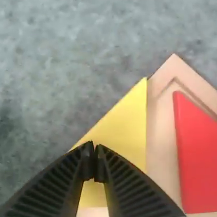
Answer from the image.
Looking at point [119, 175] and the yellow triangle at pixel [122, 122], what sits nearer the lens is point [119, 175].
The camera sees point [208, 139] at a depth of 129 mm.
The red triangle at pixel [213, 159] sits 129 mm from the camera.
